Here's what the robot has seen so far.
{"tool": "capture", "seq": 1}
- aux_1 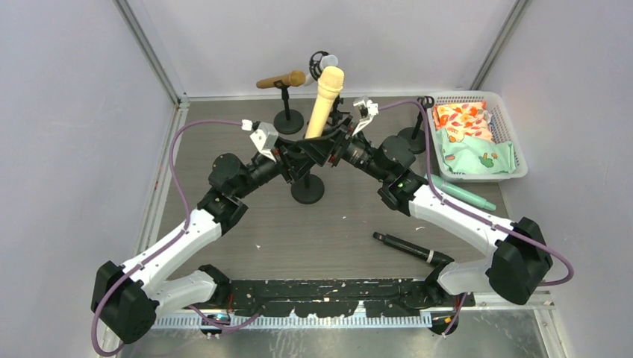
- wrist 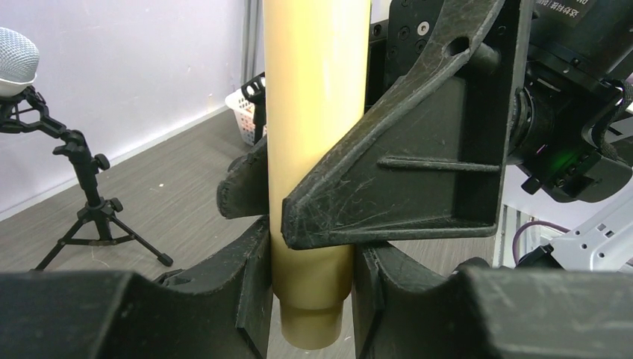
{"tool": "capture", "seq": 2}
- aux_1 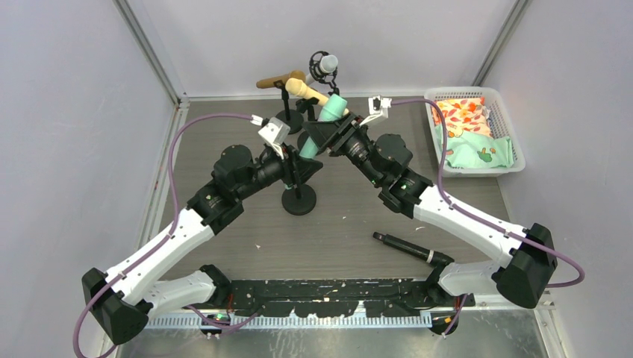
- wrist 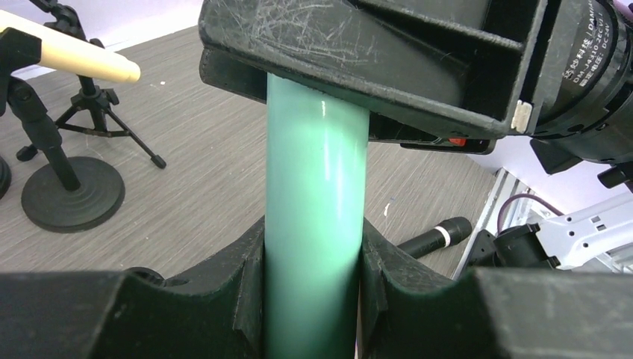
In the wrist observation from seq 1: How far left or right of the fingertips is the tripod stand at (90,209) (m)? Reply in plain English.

Lining my fingers up with the tripod stand at (90,209) takes a sideways move of 0.293 m to the left.

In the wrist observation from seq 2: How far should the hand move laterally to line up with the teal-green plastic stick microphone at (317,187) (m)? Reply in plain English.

The left-right offset of the teal-green plastic stick microphone at (317,187) with respect to the end effector is 0.003 m to the right.

